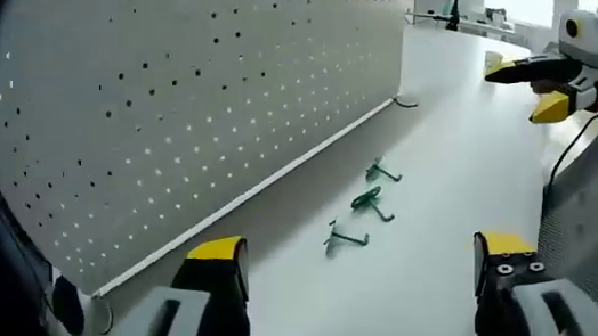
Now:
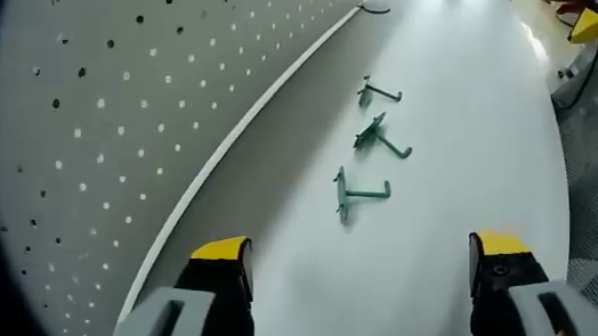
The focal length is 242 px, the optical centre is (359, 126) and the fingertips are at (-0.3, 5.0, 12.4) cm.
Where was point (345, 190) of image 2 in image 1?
[333, 232]
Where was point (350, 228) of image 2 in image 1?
[331, 260]
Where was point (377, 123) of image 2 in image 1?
[373, 194]
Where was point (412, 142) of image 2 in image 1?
[398, 211]
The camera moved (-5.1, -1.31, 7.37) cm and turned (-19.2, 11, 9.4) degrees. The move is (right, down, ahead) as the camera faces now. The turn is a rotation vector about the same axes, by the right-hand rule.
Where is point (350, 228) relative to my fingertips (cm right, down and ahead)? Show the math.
In image 1: (331, 260)
Lens distortion: too large to triangulate
Estimated depth ≈ 17.3 cm
Right of the camera ≈ -0.6 cm
Down from the camera ≈ 7.8 cm
From the fingertips = (right, down, depth) - fingertips = (-0.6, 7.8, 17.3) - (-0.3, 5.0, 12.4) = (-0.3, 2.8, 4.9) cm
Between the fingers? no
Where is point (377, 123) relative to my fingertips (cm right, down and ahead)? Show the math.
In image 1: (373, 194)
Lens distortion: small
With the camera's turn undone = (373, 194) rotated by (19.2, -11, -9.4) degrees = (330, 112)
Parallax in x = 330 - 377 = -47 px
Pixels from centre = 330 - 359 = -29 px
Depth = (focal length * move right - pixels from centre * move ahead) / parallax = (242 * (-5.1) - (-29) * 7.37) / (-47) = (-1234.2 - (-213.73)) / (-47) = -1020.47 / (-47) = 21.7 cm
Right of the camera = (x - centre x) * depth / focal length = (377 - 359) * 21.7 / 242 = 1.6 cm
Down from the camera = (y - centre y) * depth / focal length = (123 - 126) * 21.7 / 242 = -0.3 cm
From the fingertips = (right, down, depth) - fingertips = (1.6, -0.3, 21.7) - (-0.3, 5.0, 12.4) = (1.9, -5.3, 9.3) cm
Between the fingers? no
